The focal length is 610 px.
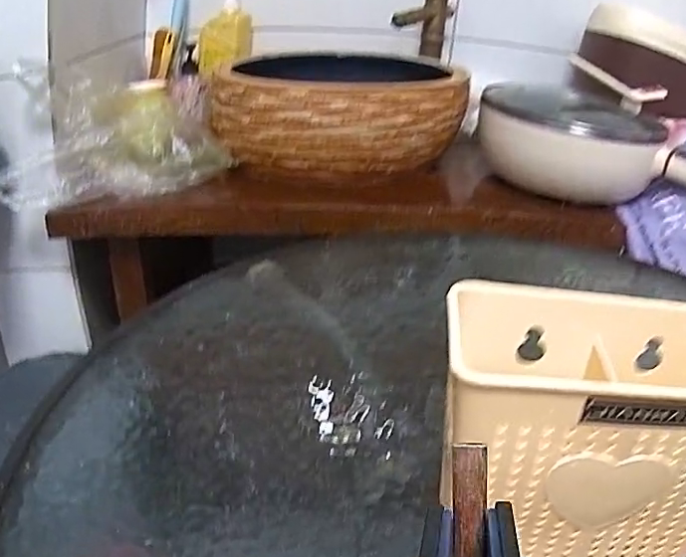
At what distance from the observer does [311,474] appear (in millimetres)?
375

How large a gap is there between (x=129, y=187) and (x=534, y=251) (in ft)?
1.78

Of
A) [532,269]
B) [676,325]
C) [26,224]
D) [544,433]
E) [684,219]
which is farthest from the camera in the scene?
[26,224]

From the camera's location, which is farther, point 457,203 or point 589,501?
point 457,203

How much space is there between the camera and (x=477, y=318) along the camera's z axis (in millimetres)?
271

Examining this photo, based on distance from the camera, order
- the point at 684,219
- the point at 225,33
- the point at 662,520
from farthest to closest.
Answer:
the point at 225,33, the point at 684,219, the point at 662,520

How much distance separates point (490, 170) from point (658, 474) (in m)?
0.77

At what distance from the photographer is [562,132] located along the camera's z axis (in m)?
0.74

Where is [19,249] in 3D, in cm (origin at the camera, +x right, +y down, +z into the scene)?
(-50.8, -6.1, 85.9)

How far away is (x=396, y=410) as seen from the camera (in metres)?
0.43

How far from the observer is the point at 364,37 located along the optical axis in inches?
43.61

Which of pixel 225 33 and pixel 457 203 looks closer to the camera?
pixel 457 203

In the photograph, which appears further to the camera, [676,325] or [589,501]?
[676,325]

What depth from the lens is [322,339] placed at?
20.17 inches

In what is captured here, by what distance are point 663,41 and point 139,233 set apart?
2.829 feet

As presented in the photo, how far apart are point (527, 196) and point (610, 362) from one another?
60.4cm

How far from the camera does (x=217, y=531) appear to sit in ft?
1.09

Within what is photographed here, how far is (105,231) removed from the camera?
78.5 cm

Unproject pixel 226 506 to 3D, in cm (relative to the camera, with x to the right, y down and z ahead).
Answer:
(-7.5, 13.5, 34.9)

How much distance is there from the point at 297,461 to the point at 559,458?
206 millimetres

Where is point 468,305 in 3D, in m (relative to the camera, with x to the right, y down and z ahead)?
(0.056, 0.012, 0.268)

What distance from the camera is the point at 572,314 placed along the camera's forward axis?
0.27 m

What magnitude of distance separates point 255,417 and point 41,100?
608 mm
